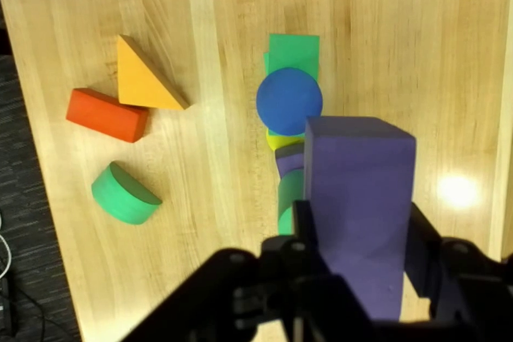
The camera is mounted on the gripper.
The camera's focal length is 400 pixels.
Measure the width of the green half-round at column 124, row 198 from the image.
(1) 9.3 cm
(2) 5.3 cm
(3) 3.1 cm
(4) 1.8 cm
(2) 5.3 cm
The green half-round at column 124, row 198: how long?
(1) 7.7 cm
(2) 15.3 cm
(1) 7.7 cm
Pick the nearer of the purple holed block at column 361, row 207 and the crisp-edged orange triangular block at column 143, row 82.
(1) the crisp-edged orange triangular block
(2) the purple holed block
(2) the purple holed block
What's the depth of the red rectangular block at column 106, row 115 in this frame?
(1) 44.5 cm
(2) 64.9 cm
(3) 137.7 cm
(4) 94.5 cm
(1) 44.5 cm
